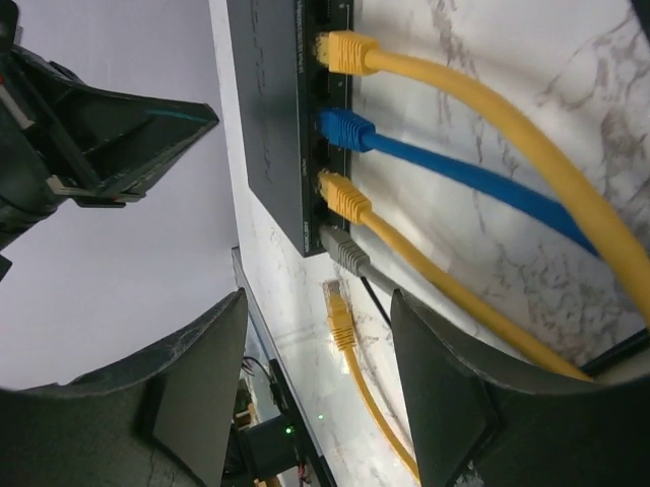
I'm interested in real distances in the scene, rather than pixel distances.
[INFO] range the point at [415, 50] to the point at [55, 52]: 0.426 metres
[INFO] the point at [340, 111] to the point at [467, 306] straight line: 0.091 metres
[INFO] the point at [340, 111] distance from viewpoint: 0.162 metres
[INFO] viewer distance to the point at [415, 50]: 0.130 metres
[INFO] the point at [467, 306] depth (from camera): 0.128 metres
